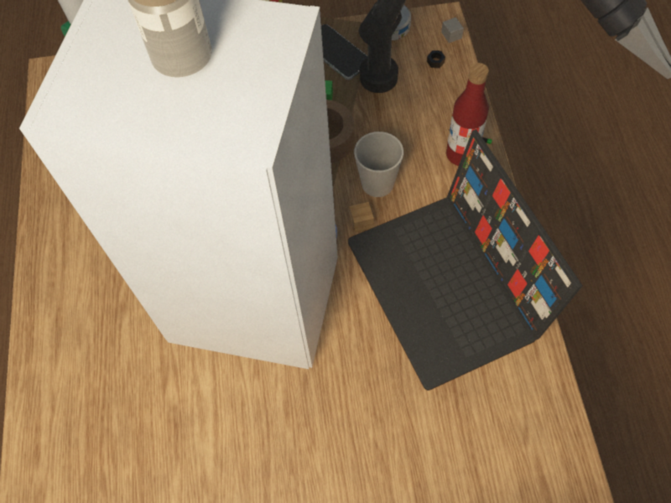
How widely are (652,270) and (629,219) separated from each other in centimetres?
18.0

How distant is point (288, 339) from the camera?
107.2cm

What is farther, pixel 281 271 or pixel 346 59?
pixel 346 59

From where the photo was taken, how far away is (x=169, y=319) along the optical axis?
110.7cm

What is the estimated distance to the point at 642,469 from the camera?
1891 mm

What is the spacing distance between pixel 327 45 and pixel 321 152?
642 millimetres

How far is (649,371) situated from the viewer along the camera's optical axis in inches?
79.14

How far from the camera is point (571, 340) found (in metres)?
2.060

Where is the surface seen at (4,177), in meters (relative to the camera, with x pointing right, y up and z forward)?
(-1.093, 0.245, 2.389)

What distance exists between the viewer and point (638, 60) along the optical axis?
2.521 meters

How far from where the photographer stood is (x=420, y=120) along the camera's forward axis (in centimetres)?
140.7

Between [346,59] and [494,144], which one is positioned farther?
[346,59]

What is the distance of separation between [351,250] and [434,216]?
0.525ft

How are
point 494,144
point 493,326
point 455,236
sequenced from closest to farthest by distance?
1. point 493,326
2. point 455,236
3. point 494,144

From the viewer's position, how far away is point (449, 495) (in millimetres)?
1084

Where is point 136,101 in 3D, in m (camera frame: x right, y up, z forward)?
(-0.196, 0.148, 0.709)

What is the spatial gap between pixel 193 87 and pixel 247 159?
0.105m

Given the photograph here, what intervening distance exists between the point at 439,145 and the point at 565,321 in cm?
94.0

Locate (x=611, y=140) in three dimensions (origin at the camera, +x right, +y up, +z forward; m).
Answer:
(0.904, 0.365, 2.371)

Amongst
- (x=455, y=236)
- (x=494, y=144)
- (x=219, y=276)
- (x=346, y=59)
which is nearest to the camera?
(x=219, y=276)

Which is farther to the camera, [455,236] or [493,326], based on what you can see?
[455,236]

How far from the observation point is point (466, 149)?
46.81 inches

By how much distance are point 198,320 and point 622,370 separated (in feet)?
4.561
